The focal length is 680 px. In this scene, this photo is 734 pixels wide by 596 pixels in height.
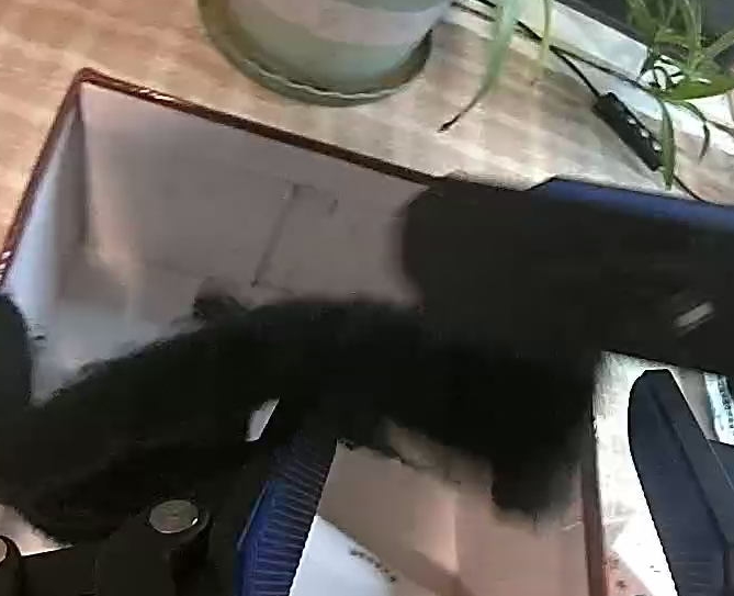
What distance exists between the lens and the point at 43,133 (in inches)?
11.79

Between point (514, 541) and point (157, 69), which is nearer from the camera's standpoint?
point (514, 541)

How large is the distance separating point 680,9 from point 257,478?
40.1cm

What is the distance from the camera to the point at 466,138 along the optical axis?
405 millimetres

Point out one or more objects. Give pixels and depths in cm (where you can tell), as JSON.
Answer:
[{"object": "toy", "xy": [278, 392]}, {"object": "box", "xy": [168, 183], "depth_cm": 24.4}]

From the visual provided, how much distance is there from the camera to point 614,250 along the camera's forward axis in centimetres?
7.7

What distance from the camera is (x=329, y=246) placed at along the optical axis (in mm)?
274

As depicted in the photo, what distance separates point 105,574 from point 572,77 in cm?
49.3

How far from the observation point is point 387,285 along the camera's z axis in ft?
0.973

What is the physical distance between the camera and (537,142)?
42.6 centimetres

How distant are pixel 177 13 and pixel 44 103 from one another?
10.4cm

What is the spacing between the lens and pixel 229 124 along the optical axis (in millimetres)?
215

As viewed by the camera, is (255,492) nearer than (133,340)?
Yes

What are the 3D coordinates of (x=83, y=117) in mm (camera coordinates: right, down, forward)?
(-100, -58, 213)

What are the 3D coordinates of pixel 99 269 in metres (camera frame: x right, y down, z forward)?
(-0.118, -0.010, 0.280)

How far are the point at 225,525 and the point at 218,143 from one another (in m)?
0.164

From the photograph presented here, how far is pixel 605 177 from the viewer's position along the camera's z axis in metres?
0.435

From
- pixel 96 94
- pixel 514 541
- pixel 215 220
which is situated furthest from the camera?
pixel 215 220
